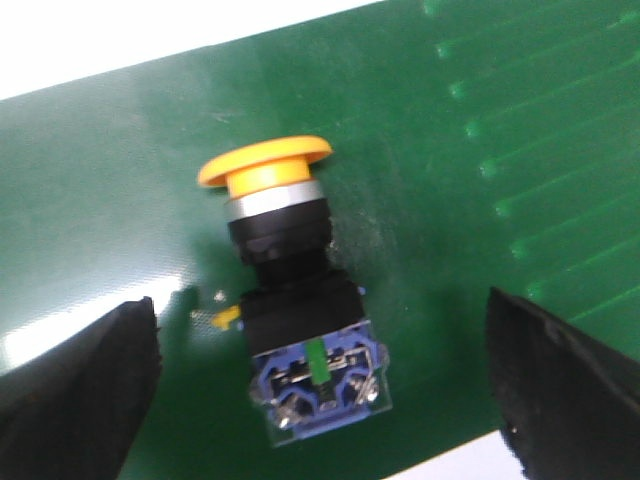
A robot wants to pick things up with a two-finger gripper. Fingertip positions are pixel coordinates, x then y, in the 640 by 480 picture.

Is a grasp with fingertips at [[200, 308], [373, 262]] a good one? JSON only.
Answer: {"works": true}

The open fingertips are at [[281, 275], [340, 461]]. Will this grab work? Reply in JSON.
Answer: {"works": false, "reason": "finger_hits_object"}

